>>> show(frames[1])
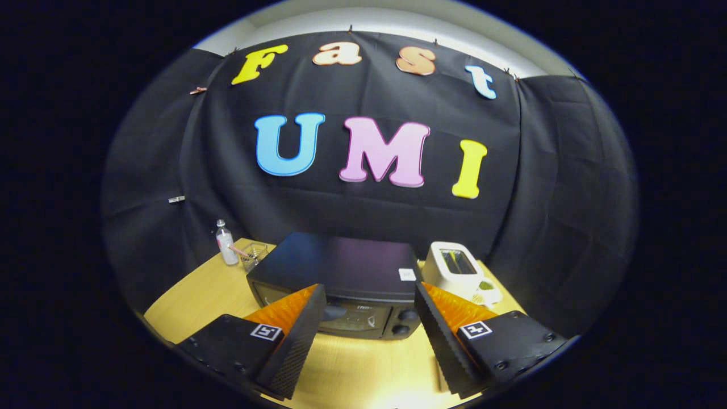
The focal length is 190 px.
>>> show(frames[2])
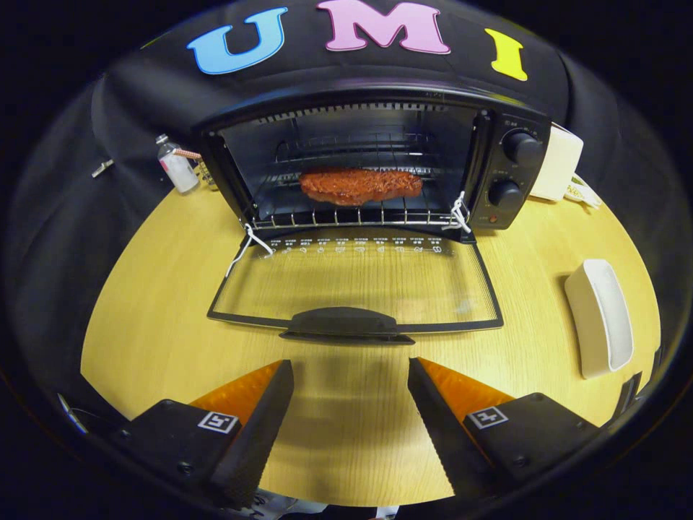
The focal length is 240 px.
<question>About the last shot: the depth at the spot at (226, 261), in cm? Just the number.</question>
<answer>28.0</answer>
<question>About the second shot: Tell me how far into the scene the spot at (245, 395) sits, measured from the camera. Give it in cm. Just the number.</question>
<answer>9.1</answer>
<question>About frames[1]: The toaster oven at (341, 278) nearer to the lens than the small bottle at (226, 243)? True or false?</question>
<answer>true</answer>
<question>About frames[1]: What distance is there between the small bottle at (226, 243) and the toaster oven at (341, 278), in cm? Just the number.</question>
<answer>45.3</answer>
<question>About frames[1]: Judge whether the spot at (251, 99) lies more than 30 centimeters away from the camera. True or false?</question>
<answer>true</answer>
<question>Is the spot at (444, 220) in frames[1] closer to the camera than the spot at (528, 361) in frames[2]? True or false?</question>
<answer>false</answer>
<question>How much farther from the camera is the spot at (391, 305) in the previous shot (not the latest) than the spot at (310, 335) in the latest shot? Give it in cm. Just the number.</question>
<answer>6.5</answer>
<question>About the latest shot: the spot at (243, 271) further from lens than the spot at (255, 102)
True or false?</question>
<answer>true</answer>
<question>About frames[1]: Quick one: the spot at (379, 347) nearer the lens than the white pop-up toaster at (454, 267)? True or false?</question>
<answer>true</answer>
